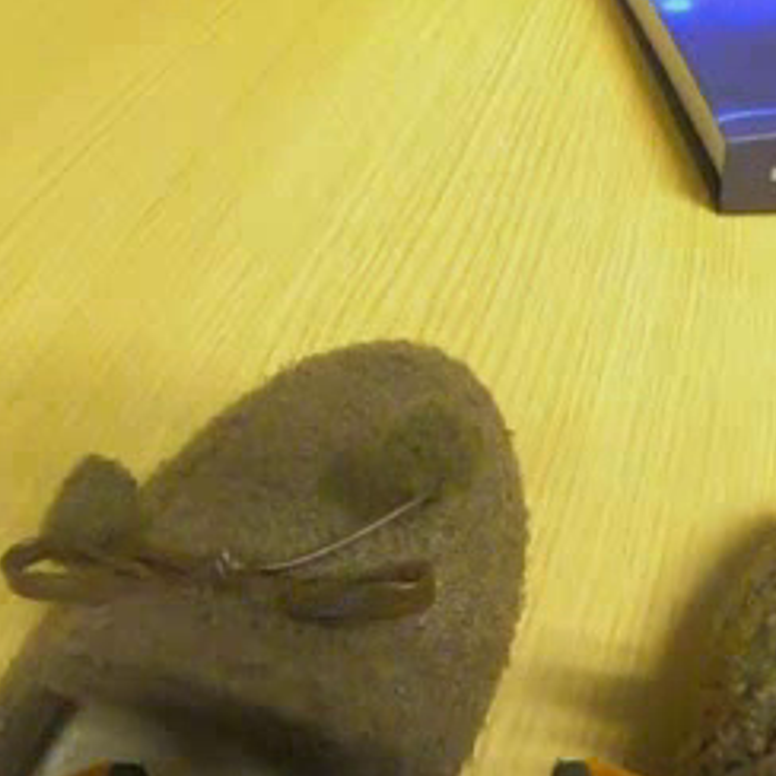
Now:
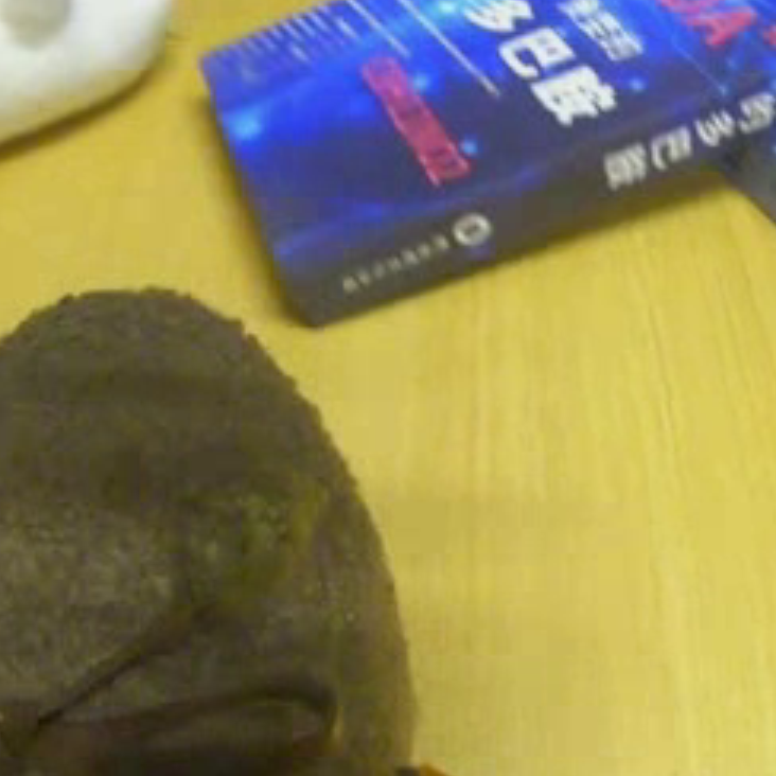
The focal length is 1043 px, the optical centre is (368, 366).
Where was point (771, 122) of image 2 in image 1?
out of view
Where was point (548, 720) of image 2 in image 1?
out of view
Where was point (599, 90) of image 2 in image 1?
out of view
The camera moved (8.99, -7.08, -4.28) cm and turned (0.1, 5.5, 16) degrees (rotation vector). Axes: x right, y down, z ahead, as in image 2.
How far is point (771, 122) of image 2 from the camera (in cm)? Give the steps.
In image 1: out of view, so can't triangulate
Depth by eye ~ 39.2 cm
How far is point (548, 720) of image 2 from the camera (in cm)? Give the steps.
In image 1: out of view, so can't triangulate
Depth by eye ~ 29.0 cm
